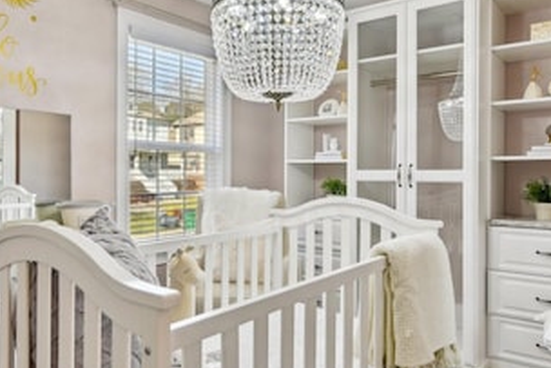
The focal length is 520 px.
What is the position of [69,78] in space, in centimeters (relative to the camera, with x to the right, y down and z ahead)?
(-111, -57, 273)

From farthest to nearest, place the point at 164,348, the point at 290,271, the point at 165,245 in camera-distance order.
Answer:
the point at 290,271
the point at 165,245
the point at 164,348

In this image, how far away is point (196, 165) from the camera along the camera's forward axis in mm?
3658

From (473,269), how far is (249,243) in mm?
1239

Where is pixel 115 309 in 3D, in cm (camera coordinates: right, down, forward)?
(-28, 22, 91)

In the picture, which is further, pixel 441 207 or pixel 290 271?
pixel 441 207

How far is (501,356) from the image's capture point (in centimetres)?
287

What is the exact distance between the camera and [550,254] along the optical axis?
8.94 feet

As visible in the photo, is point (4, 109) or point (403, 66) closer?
point (4, 109)

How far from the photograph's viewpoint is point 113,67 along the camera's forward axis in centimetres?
294

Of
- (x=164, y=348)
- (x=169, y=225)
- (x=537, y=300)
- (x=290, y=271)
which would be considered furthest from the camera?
(x=169, y=225)

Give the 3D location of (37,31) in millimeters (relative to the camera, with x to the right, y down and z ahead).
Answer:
(-1215, -776, 2567)

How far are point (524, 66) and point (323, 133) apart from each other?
1.35 meters

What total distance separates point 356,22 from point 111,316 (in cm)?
274

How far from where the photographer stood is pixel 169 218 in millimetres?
3432

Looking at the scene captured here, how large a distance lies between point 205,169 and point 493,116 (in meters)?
1.92

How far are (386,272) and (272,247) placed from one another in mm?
1054

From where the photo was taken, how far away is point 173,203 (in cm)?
347

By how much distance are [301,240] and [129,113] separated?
4.26ft

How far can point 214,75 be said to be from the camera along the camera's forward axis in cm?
379

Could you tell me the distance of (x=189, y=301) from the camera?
1.79m

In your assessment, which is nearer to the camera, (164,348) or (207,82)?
(164,348)

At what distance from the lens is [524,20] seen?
10.4 feet
